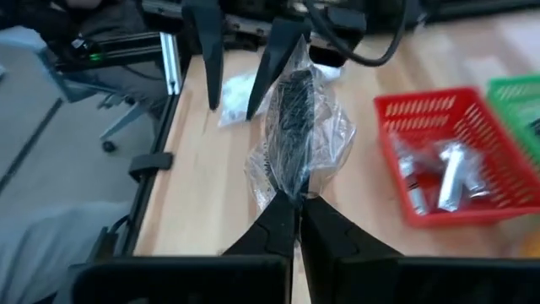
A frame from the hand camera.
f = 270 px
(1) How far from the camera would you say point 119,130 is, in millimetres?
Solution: 1577 millimetres
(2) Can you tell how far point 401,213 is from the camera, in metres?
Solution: 0.290 metres
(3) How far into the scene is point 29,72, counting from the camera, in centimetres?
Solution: 222.3 centimetres
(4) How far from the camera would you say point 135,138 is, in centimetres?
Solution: 160.0 centimetres
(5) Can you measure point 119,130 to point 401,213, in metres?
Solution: 1.652 metres
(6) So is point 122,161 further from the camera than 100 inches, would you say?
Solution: No
